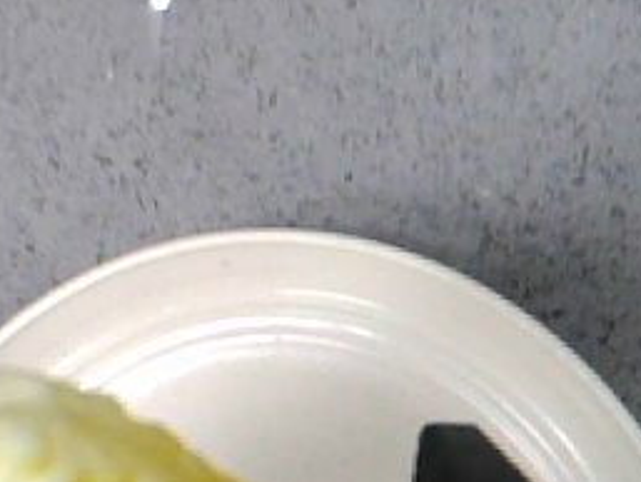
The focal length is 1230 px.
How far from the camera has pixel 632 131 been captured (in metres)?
0.328

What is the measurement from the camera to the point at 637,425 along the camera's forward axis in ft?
0.904

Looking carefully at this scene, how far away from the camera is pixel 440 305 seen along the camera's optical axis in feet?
0.957

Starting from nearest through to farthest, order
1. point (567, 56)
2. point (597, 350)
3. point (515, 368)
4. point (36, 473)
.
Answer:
point (36, 473) < point (515, 368) < point (597, 350) < point (567, 56)

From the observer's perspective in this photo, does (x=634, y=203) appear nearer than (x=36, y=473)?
No

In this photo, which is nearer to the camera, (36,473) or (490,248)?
(36,473)

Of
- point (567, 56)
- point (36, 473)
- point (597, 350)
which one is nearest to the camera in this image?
point (36, 473)

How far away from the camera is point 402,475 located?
0.298 metres

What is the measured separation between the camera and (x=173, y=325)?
30.5 cm

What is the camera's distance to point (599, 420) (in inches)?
10.96

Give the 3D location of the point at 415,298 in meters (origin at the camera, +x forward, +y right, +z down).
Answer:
(0.293, 0.022, 0.014)

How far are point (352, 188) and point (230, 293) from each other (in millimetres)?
50

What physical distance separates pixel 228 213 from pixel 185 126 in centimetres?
3.0

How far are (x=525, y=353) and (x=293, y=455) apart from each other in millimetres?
62

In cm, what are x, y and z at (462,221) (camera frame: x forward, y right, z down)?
(32.5, 3.7, -0.5)

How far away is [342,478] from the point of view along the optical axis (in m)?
0.300

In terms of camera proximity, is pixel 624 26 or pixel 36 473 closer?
pixel 36 473

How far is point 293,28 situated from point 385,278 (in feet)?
0.299

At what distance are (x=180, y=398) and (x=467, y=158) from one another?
98mm

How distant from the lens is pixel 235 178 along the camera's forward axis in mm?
336

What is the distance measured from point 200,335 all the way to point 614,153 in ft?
0.384

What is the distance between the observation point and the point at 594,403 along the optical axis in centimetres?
27.9

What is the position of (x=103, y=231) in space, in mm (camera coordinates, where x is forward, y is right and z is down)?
(336, -59, -3)
